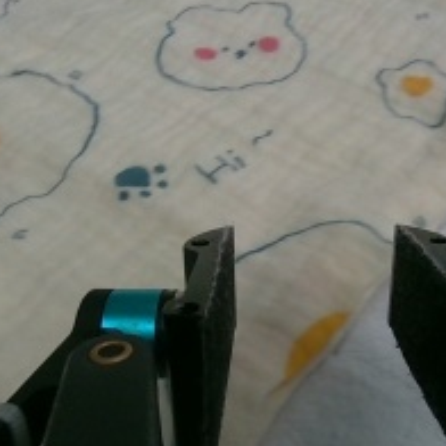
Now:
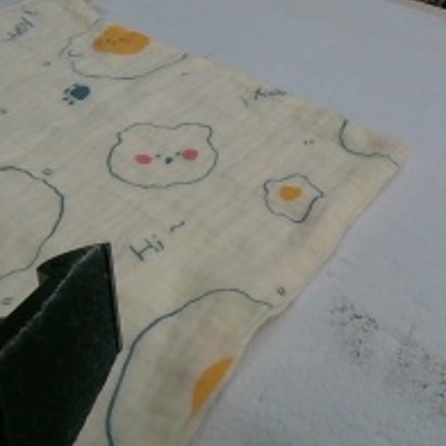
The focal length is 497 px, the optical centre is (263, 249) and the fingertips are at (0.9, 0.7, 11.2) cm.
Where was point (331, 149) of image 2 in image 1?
out of view
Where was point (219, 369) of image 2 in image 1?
[329, 326]
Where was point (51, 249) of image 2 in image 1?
[81, 170]
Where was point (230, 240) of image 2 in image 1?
[341, 153]
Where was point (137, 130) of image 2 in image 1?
[192, 17]
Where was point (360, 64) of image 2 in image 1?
out of view
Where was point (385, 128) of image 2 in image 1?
out of view
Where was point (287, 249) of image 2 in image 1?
[425, 162]
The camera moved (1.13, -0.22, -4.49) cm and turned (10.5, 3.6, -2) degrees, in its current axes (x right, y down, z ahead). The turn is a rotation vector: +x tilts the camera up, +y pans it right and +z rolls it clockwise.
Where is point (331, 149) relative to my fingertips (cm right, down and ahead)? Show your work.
In image 1: out of view, so can't triangulate
Estimated depth ≈ 25.0 cm
Right of the camera = (x - centre x) · depth / focal length = (331 - 263) · 25.0 / 497 = 3.4 cm
Down from the camera = (y - centre y) · depth / focal length = (149 - 249) · 25.0 / 497 = -5.0 cm
From the fingertips = (right, down, depth) - fingertips = (3.4, -5.0, 25.0) - (0.9, 0.7, 11.2) = (2.5, -5.7, 13.8) cm
If I closed now, would that point be between the fingertips? no
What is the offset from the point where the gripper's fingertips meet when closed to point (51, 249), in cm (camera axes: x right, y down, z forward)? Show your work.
In image 1: (81, 170)
Lens distortion: small
Corrected for the turn = (81, 170) rotated by (-10.5, -3.6, 2) degrees = (49, 254)
Disparity in y = 254 - 249 = 5 px, too small to triangulate
Estimated depth ≈ 19.4 cm
Right of the camera = (x - centre x) · depth / focal length = (51 - 263) · 19.4 / 497 = -8.3 cm
Down from the camera = (y - centre y) · depth / focal length = (249 - 249) · 19.4 / 497 = 0.0 cm
From the fingertips = (right, down, depth) - fingertips = (-8.3, 0.0, 19.4) - (0.9, 0.7, 11.2) = (-9.2, -0.7, 8.2) cm
If I closed now, would that point be between the fingertips? no
